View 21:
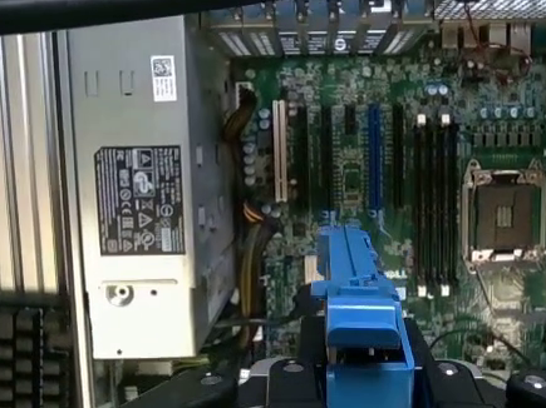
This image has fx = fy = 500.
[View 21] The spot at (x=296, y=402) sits 4 inches from the camera.
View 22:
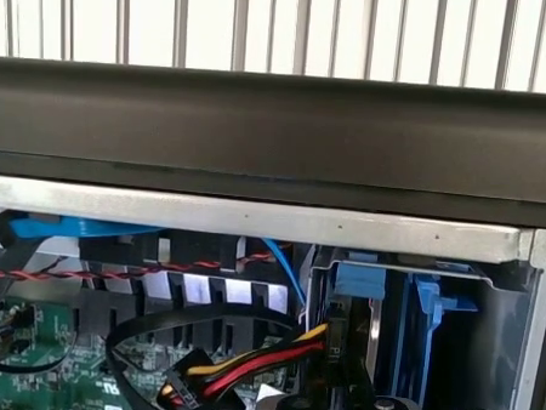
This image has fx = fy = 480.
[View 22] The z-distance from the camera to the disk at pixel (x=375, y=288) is 6 inches.
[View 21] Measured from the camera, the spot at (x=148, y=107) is 11 inches away.
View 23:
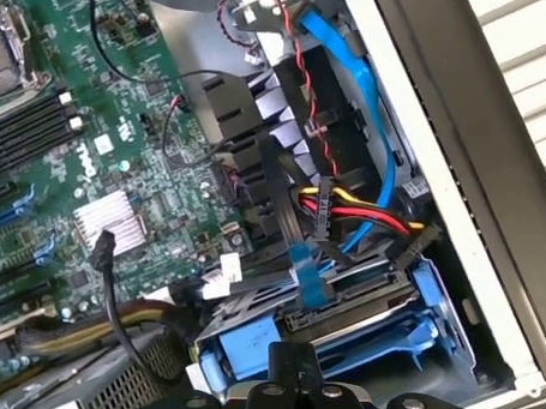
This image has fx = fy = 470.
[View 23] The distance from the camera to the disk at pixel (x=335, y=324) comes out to 9 inches.
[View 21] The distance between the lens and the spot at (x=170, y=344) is 12 inches.
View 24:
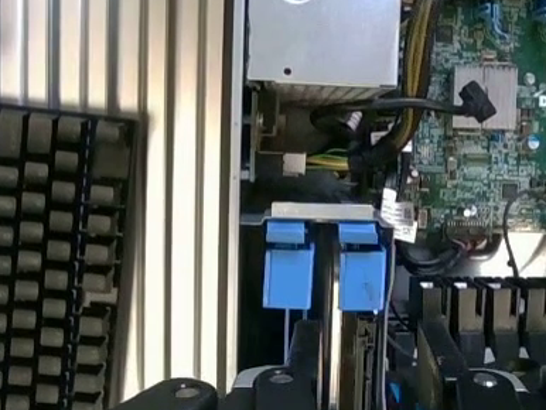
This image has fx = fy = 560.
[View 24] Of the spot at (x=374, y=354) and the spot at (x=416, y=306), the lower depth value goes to the spot at (x=374, y=354).
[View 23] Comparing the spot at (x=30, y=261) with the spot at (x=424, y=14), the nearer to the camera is the spot at (x=424, y=14).
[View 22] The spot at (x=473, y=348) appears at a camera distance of 7 inches.
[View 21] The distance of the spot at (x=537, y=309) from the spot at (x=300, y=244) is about 9 inches.
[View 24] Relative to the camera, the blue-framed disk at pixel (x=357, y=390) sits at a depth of 10 inches.
